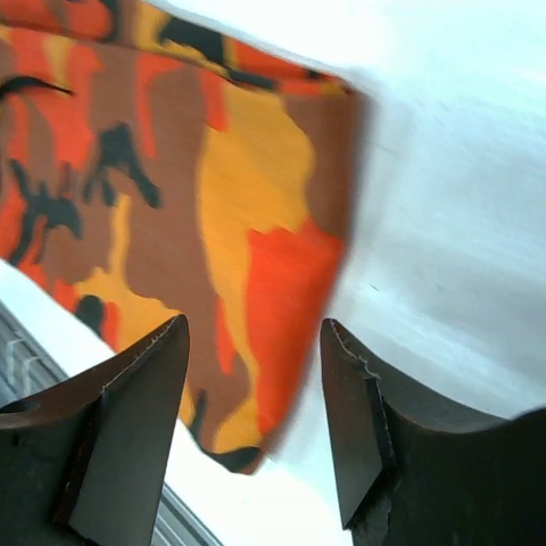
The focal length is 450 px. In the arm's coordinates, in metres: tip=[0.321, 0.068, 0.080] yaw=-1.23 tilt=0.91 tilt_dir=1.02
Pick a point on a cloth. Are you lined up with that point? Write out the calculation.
Cloth: pixel (154, 165)
Spot straight below the gripper: (355, 289)
Error right in the picture ≈ -0.118 m
Error up in the picture ≈ 0.056 m
Picture right, in the arm's axes = (cos(yaw), sin(yaw)) = (cos(-1.23), sin(-1.23)) = (0.334, -0.942)
Picture up, in the arm's axes = (-sin(yaw), cos(yaw)) = (0.942, 0.334)
Move = error right * picture right + error up * picture up = -0.118 * (0.334, -0.942) + 0.056 * (0.942, 0.334) = (0.013, 0.130) m
Target = tip + move = (0.321, 0.068) + (0.013, 0.130) = (0.334, 0.198) m
Length of the move = sqrt(0.013^2 + 0.130^2) = 0.131 m
Lined up (within 0.02 m)? 0.131 >= 0.02, so no
